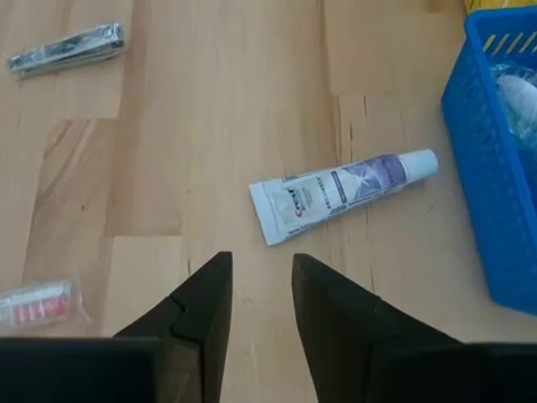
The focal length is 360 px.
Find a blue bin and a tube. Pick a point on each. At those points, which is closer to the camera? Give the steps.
Blue bin: pixel (533, 218), depth ≈ 14.6 cm
Tube: pixel (299, 200), depth ≈ 20.1 cm
Compare the depths: 14.6 < 20.1
Answer: blue bin
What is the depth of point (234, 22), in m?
0.254
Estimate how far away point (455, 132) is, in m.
0.207
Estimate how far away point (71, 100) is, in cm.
24.3
